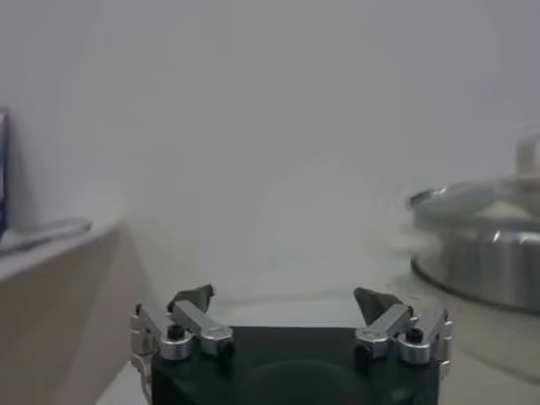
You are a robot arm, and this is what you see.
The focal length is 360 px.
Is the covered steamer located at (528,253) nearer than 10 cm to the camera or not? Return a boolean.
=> False
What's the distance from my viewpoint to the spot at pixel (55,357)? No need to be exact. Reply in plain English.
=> Approximately 80 cm.
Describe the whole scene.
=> A dark gripper with two silver jointed fingers reaches in from the bottom of the view, facing a plain pale wall. On the right is a shiny metal pot with a clear lid, only partly in view. On the left is a raised pale surface with a blurry light-coloured item and the edge of a blue object.
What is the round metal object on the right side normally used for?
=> It is normally used for cooking food.
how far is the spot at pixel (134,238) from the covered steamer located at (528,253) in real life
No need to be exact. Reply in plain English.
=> Approximately 68 cm.
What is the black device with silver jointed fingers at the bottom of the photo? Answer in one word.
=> Gripper
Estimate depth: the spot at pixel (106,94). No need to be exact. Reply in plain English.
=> Its depth is about 73 cm.
